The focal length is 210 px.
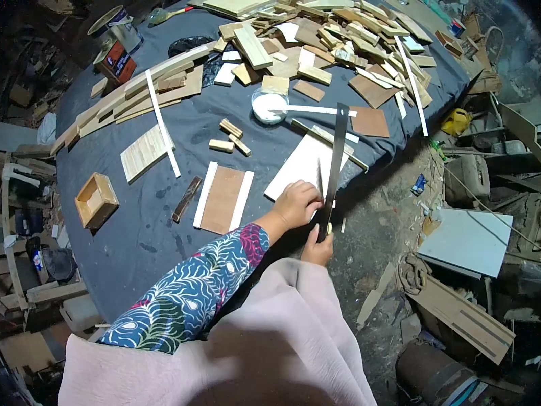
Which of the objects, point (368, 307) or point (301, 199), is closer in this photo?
point (301, 199)

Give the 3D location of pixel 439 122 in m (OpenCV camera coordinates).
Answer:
(1.428, -0.684, 1.224)

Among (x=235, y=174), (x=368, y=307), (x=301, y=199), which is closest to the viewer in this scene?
(x=301, y=199)

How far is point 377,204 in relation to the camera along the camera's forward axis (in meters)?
1.220

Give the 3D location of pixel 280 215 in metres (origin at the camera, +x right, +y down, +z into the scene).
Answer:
(0.019, 0.024, 0.400)

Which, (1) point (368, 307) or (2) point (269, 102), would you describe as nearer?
(2) point (269, 102)

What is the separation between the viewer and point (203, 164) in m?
0.474

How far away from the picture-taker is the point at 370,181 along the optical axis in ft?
4.004

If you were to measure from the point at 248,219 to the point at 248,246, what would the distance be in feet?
0.461

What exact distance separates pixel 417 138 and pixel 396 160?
12.41 inches

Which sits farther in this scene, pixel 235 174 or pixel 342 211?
pixel 342 211

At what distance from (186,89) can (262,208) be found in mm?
412

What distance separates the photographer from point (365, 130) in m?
0.476

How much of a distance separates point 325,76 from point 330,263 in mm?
1025

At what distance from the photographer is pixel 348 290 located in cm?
116.3

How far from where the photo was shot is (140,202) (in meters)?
0.468

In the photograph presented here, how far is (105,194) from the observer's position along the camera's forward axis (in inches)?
16.73

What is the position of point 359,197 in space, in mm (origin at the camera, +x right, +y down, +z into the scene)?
(558, -38, 1224)

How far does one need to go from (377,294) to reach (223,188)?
4.052 ft

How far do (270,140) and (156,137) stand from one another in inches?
12.25

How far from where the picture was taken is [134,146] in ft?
1.575

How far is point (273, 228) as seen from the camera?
39.1cm

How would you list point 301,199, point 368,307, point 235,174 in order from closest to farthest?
1. point 301,199
2. point 235,174
3. point 368,307
